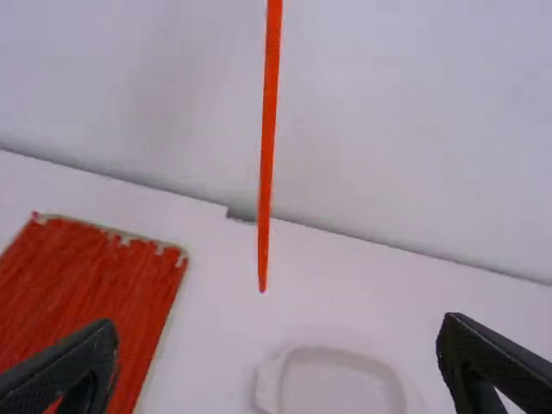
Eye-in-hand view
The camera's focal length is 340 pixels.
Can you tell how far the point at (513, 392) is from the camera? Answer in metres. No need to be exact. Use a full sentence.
Looking through the camera, the point at (513, 392) is about 0.07 m away.
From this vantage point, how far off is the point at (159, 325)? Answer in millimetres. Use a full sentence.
The z-distance from the camera to the point at (159, 325) is 481 mm.
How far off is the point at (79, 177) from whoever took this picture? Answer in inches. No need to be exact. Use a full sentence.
The camera sees the point at (79, 177) at a depth of 25 in.
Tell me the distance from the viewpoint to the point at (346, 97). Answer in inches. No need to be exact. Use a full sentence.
In this image, the depth of the point at (346, 97) is roughly 20 in.
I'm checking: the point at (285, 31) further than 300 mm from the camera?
yes
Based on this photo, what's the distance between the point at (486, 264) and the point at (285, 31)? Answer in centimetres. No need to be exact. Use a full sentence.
The distance separating the point at (486, 264) and the point at (285, 31) is roughly 64 cm.
